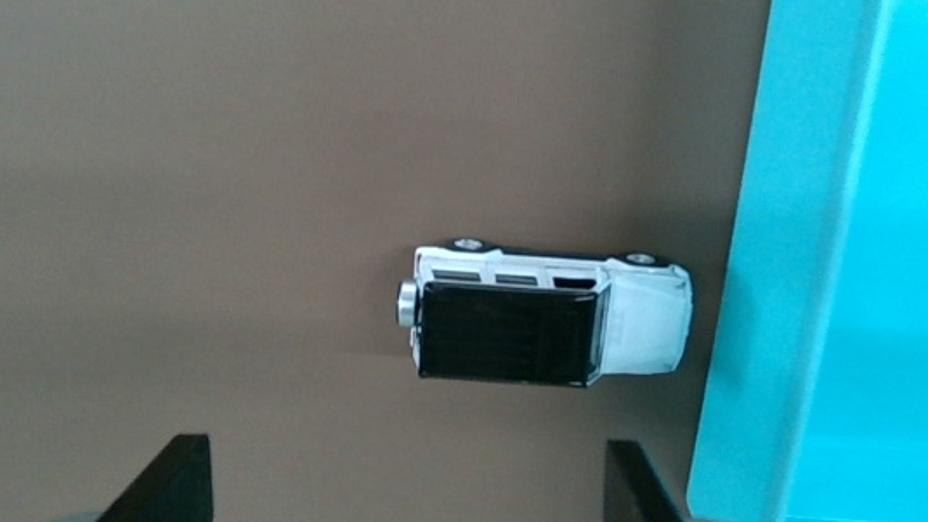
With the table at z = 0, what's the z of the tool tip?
The drop is 15.6 cm.

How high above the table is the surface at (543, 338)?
It's 4.8 cm up.

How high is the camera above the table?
The camera is at 30.3 cm.

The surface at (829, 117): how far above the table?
Its height is 7.3 cm.

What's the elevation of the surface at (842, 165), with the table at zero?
It's 8.9 cm up.

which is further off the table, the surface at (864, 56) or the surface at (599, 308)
The surface at (864, 56) is higher.

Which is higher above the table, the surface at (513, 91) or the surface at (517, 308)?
The surface at (517, 308) is higher.

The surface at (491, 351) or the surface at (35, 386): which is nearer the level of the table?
It's the surface at (35, 386).

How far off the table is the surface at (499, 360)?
It's 4.8 cm up.

